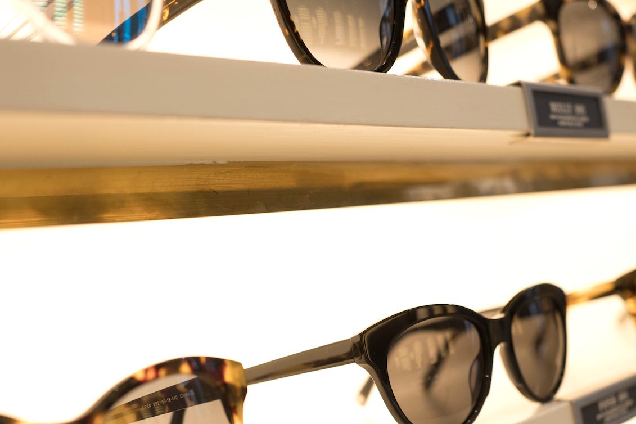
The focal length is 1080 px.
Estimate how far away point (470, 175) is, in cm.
54.5
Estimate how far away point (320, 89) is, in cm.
35.5
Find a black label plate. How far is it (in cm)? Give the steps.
Position in the image: (564, 111)
Opposite edges: (526, 102), (605, 121)
Apparent size = sqrt((605 - 526)^2 + (121 - 102)^2) = 81 px
Actual size ≈ 3.5 cm
Depth = focal length * actual size / apparent size = 1080 * 3.5 / 81 = 46.7 cm
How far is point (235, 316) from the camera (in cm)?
44.2
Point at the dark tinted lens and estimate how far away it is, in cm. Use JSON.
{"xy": [338, 5], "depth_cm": 39.3}
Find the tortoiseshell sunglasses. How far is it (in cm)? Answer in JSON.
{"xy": [351, 0], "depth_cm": 39.7}
